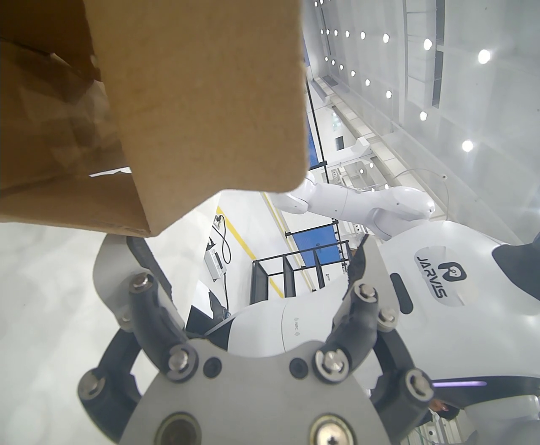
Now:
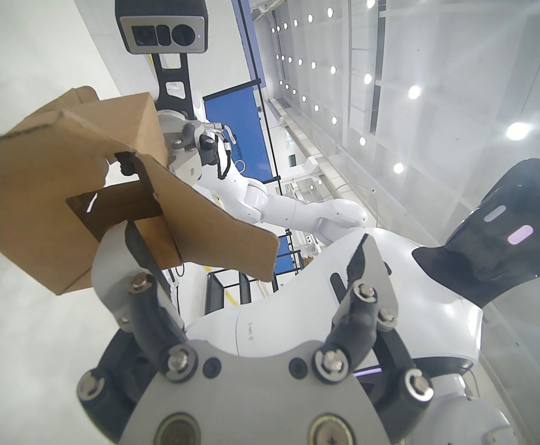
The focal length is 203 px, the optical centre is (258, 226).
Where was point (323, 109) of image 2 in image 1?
[375, 83]
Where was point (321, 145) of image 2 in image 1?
[373, 124]
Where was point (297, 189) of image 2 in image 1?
[345, 174]
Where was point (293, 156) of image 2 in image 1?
[341, 138]
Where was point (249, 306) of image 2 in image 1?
[293, 300]
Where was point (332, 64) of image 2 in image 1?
[384, 32]
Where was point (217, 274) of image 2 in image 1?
[261, 263]
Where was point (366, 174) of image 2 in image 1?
[428, 154]
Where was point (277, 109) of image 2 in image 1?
[323, 88]
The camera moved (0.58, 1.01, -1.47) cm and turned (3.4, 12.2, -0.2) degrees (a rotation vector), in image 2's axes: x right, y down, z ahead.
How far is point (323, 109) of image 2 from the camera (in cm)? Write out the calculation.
Same point in image 1: (375, 83)
Lens distortion: too large to triangulate
Depth: about 574.1 cm
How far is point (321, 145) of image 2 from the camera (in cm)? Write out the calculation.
Same point in image 1: (373, 124)
Lens distortion: small
Corrected for the turn = (373, 124) rotated by (-3.4, -12.2, 0.2) degrees = (320, 147)
Disparity in y = 147 - 145 = 2 px, too small to triangulate
Depth: about 624.1 cm
